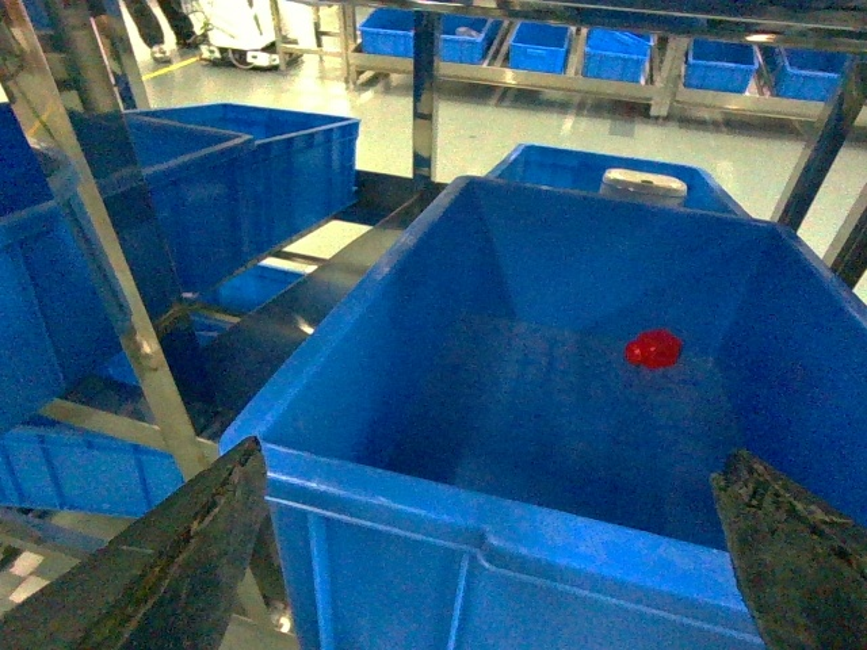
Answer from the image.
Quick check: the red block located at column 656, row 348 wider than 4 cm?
Yes.
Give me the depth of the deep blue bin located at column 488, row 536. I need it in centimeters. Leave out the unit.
19.4
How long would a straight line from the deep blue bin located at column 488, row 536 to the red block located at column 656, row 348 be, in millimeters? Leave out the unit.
477
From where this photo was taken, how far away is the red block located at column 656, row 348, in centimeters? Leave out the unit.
61.1
